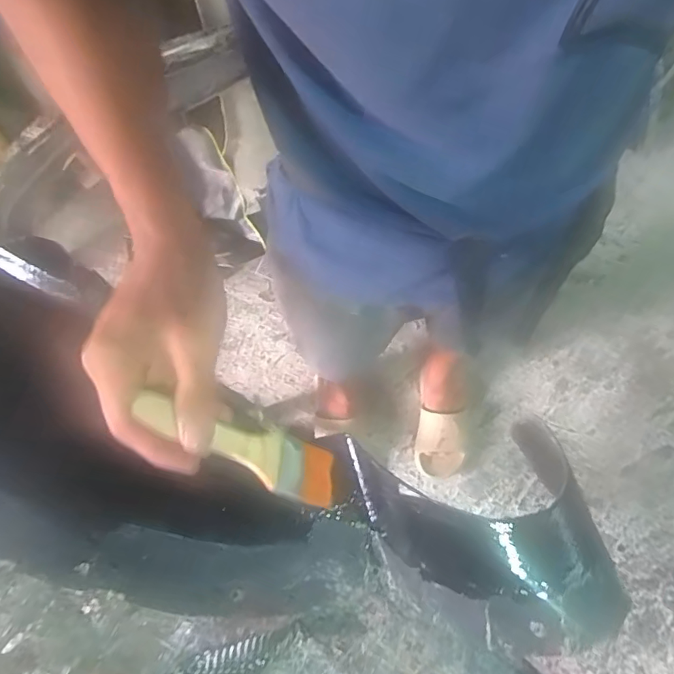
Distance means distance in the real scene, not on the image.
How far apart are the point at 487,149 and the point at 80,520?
40.3 cm

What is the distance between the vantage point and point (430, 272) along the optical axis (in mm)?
463

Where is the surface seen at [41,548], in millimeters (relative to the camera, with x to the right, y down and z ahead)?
(-221, 158, 369)

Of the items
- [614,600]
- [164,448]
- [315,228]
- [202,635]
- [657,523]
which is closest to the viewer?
[164,448]

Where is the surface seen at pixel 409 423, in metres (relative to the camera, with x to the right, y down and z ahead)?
(0.177, 0.212, 1.207)

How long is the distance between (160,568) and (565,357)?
1148 millimetres

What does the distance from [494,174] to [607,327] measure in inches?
45.27

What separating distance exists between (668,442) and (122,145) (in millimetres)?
1321

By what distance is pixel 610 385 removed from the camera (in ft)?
4.012

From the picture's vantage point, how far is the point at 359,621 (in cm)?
39.2

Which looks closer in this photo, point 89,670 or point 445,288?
point 89,670

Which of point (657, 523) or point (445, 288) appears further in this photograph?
point (657, 523)

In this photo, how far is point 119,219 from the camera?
1.496 m

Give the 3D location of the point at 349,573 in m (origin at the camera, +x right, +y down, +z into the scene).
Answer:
(0.009, 0.184, 0.384)

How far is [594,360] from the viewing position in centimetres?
125.4

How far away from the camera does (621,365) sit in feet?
4.093

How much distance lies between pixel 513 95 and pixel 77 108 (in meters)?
0.254

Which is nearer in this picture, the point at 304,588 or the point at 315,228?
the point at 304,588

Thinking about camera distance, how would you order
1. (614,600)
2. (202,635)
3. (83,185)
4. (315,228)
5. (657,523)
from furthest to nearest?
(83,185) > (657,523) > (315,228) > (202,635) > (614,600)

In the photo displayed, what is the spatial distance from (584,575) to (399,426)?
34.91 inches

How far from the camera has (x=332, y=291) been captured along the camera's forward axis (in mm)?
517

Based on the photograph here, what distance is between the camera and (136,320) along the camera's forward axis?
26.7 cm

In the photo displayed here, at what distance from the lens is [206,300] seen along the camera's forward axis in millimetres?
292
